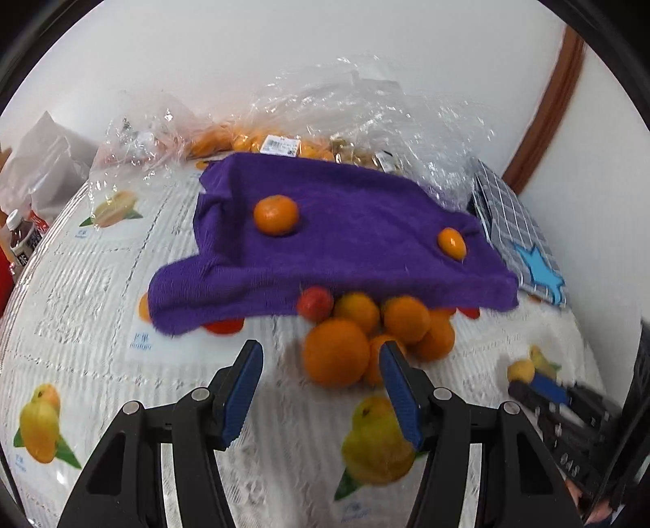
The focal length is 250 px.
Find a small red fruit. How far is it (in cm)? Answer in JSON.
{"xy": [315, 305], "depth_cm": 14.9}
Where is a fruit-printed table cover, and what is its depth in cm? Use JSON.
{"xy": [308, 461], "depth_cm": 11.7}
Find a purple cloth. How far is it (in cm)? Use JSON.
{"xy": [369, 228], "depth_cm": 27.7}
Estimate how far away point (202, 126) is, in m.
0.293
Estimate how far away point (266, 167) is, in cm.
28.4
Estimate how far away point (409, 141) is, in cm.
35.7
